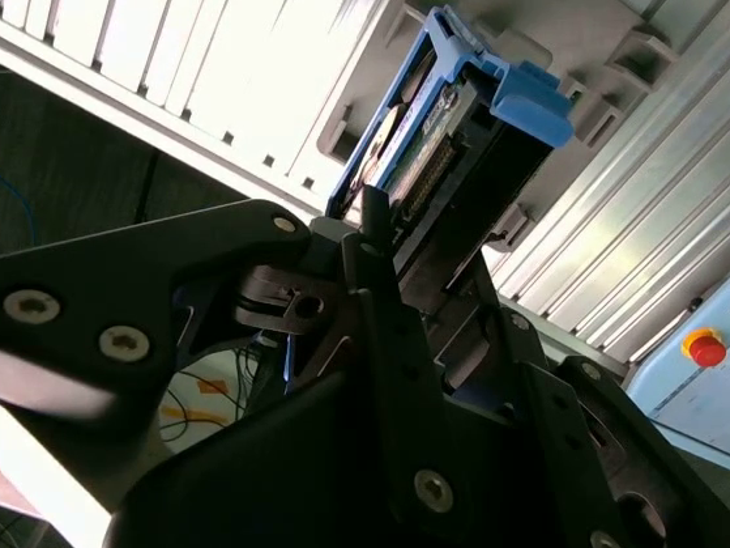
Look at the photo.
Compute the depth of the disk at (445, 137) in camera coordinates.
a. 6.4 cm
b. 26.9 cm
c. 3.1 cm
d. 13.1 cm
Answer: d
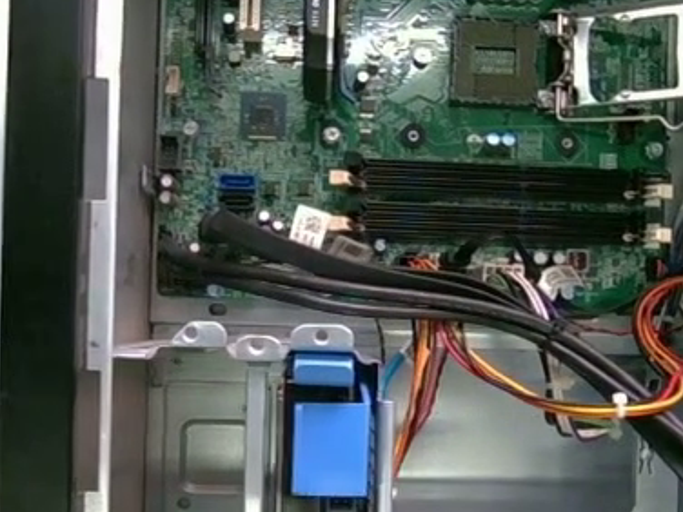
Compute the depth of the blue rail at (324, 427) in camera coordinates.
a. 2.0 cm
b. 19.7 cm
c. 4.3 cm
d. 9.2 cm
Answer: b
